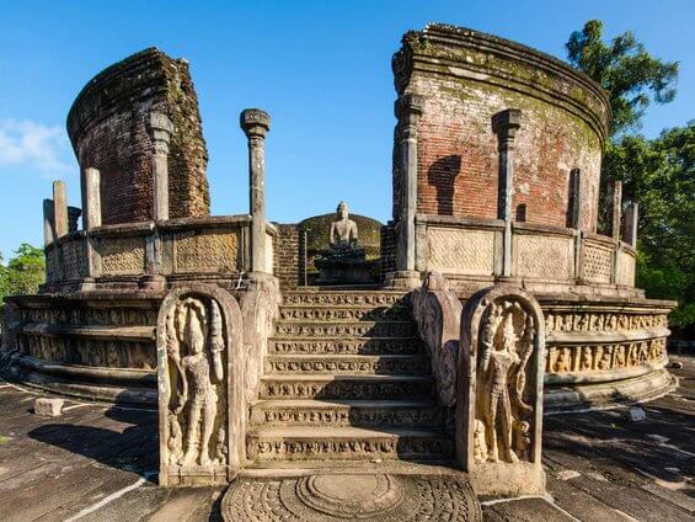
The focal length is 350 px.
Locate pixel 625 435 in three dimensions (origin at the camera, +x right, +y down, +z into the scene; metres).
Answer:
(3.40, 2.13, 4.34)

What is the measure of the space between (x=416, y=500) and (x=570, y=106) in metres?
11.2

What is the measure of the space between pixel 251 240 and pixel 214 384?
2930 mm

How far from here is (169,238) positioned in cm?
591

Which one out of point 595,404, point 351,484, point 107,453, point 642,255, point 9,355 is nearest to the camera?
point 351,484

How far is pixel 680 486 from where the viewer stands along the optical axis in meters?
3.17

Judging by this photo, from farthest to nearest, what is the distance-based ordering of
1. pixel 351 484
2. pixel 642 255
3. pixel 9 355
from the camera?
pixel 642 255 → pixel 9 355 → pixel 351 484

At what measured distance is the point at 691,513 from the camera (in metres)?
2.78

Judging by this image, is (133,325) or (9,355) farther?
(9,355)

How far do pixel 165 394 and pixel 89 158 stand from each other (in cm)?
1094

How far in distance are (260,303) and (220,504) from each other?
1.99 m

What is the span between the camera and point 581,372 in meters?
5.82

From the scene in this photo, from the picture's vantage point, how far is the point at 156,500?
2.78m

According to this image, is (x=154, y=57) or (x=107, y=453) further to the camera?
(x=154, y=57)

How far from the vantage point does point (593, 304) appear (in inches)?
227

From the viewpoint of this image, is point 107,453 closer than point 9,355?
Yes

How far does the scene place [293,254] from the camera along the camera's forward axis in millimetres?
9537

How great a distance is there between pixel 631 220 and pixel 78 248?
13.2 metres

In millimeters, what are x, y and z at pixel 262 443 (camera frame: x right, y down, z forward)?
(-796, 1713, 3260)

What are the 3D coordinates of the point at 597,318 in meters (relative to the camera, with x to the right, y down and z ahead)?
(4.23, 0.97, 6.00)

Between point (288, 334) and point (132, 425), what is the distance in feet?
7.33

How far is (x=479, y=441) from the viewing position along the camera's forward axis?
10.1ft

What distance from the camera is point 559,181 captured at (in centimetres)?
994
